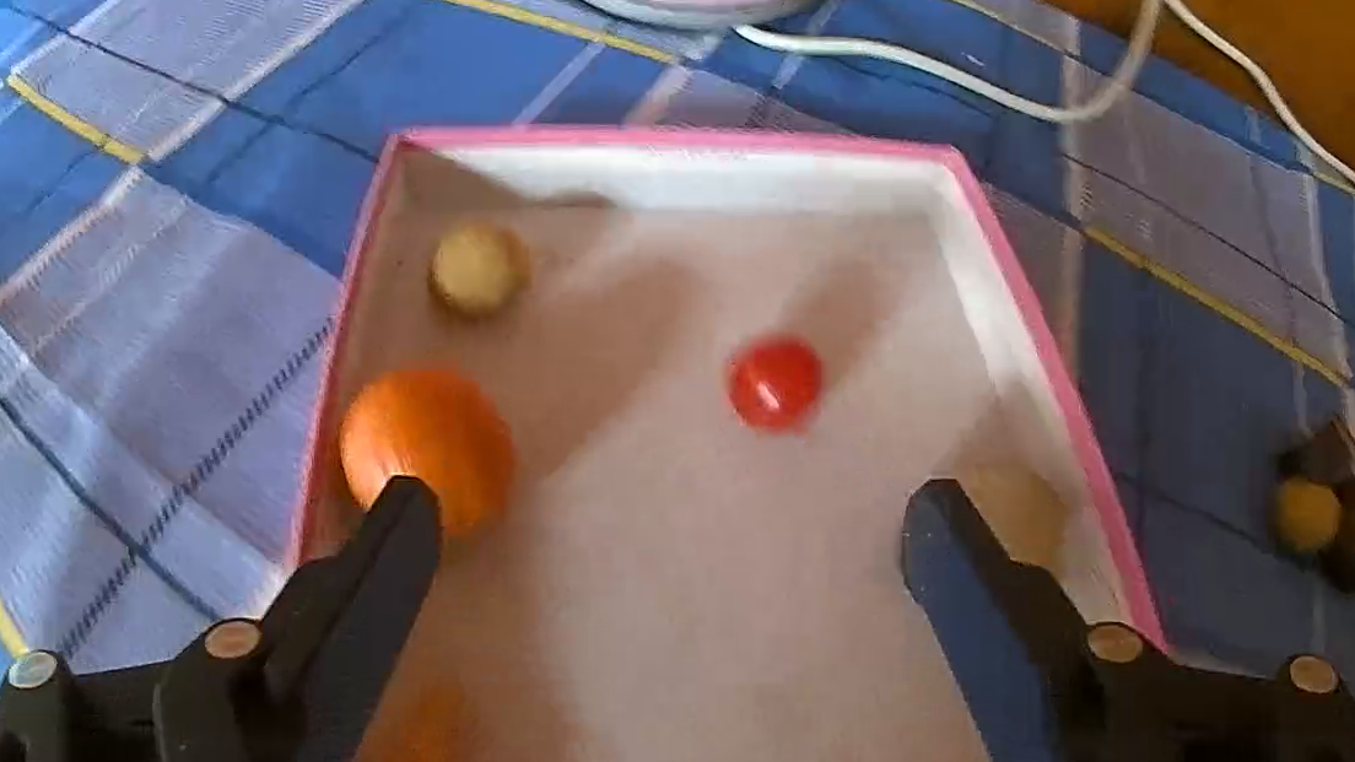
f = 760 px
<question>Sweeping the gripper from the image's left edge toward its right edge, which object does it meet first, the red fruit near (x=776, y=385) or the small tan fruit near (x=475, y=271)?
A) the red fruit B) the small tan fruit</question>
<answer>B)</answer>
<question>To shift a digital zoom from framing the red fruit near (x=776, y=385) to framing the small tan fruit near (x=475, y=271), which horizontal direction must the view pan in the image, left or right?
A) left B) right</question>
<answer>A)</answer>
